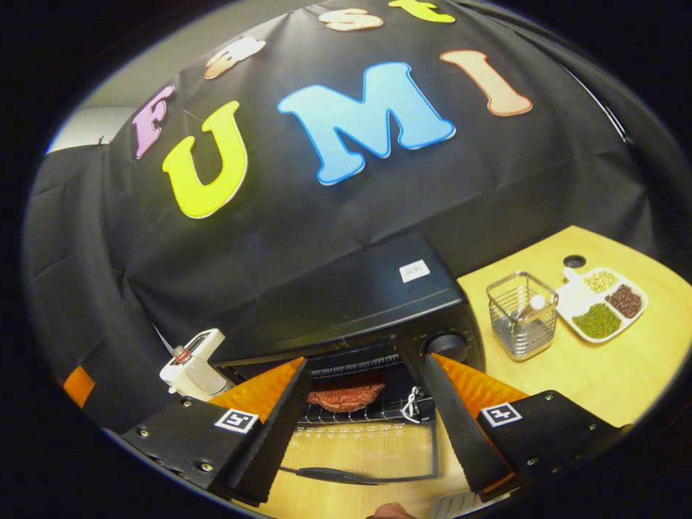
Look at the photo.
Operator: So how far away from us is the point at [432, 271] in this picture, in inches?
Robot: Roughly 8.8in.
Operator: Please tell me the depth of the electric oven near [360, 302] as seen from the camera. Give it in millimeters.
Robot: Roughly 230mm.
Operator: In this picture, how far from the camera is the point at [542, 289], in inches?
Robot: Roughly 12.0in.
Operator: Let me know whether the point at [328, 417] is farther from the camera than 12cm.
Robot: Yes.
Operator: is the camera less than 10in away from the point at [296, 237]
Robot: No.
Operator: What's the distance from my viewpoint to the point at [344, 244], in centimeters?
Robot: Roughly 51.7cm.
